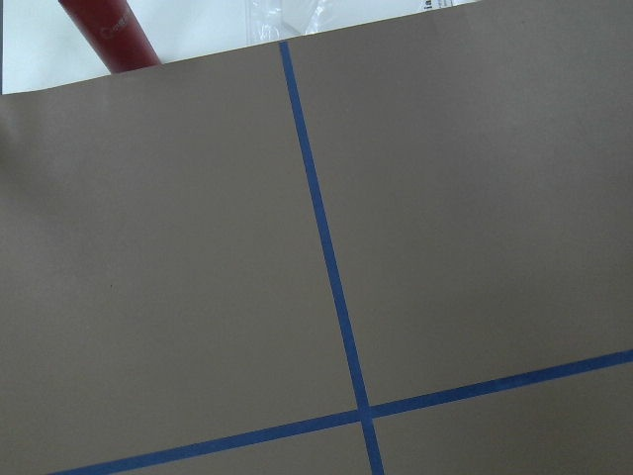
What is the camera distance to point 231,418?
398 millimetres

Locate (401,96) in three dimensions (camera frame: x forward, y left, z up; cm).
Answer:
(48.0, -8.8, 15.0)

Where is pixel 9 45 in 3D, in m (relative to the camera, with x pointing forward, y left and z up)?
(0.601, 0.405, 0.257)

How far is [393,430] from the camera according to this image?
38.8cm

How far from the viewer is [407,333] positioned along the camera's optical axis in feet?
1.348

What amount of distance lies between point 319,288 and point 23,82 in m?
0.475

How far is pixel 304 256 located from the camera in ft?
1.430

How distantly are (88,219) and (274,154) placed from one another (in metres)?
0.196

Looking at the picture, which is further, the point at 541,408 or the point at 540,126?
the point at 540,126

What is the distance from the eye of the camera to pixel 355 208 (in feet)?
1.468

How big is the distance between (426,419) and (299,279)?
0.164m

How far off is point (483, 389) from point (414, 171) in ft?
0.689

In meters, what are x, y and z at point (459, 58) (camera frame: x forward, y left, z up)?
(0.489, -0.151, 0.193)

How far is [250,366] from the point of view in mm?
409

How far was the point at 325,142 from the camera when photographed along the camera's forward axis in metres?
0.469

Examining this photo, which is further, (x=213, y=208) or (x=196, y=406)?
(x=213, y=208)

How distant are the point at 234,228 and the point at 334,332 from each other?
5.48 inches

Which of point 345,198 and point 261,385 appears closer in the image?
point 261,385

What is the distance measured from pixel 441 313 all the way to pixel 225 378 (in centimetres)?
20.2

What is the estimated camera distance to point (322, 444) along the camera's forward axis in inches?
15.28

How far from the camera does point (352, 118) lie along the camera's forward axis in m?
0.475
